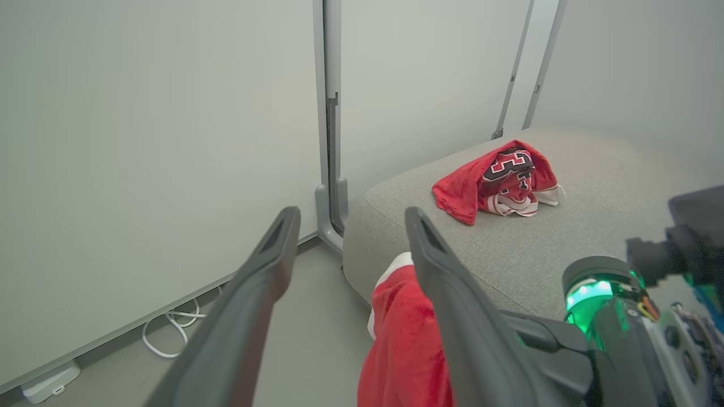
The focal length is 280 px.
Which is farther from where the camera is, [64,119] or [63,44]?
[64,119]

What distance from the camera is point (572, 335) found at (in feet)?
0.40

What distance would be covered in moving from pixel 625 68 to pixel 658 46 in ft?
0.37

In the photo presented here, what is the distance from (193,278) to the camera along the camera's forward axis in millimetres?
665

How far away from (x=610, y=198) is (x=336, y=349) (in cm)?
66.3

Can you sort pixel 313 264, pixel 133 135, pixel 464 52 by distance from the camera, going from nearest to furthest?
pixel 133 135
pixel 313 264
pixel 464 52

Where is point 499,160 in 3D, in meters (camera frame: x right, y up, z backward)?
(0.224, 0.055, -0.449)

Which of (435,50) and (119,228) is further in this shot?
(435,50)

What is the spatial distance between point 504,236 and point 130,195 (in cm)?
67.2

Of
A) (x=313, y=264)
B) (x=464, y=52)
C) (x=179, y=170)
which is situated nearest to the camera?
(x=179, y=170)

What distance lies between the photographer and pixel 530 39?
4.091 ft

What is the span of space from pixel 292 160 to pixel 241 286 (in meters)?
0.68

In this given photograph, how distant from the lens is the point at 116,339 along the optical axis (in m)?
0.64

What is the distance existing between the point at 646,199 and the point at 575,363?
655mm

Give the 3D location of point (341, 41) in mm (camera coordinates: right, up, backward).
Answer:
(-50, 378, -678)

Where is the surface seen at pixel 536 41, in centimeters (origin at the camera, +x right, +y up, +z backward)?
(79.8, 70.0, -123.4)

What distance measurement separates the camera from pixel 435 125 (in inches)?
42.94

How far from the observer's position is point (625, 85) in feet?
3.35

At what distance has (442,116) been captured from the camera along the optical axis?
1098 mm

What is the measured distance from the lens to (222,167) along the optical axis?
0.61m

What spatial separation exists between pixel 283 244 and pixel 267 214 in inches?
27.20

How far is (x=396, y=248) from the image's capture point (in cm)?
49.6
